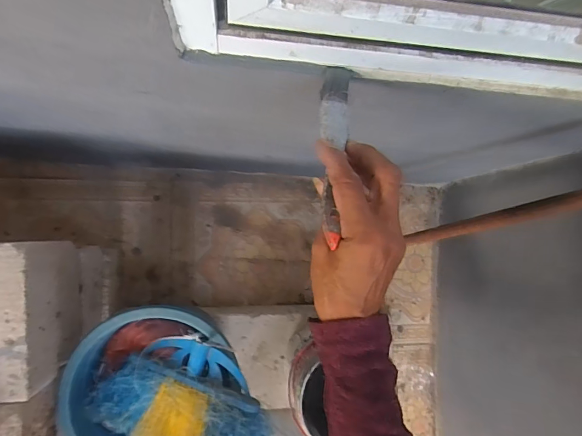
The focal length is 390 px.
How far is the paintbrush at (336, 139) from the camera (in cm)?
32.4
